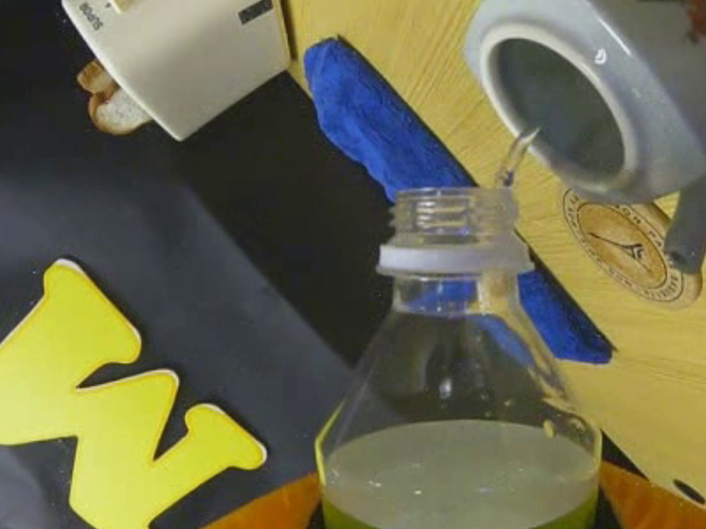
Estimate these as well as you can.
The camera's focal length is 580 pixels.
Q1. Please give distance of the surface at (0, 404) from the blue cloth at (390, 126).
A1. approx 57.0 centimetres

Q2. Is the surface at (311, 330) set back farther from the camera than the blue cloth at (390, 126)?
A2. yes

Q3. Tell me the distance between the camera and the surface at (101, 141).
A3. Maybe 55.3 centimetres.

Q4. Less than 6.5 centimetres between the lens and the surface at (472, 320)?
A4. no

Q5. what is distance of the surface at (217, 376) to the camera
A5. 59.2 centimetres from the camera.

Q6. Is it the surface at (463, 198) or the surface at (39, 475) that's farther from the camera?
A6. It would be the surface at (39, 475).

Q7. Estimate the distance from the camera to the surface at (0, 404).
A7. The camera is 56.3 centimetres from the surface at (0, 404).

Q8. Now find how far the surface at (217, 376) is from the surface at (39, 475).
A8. Around 29.8 centimetres, point to point.

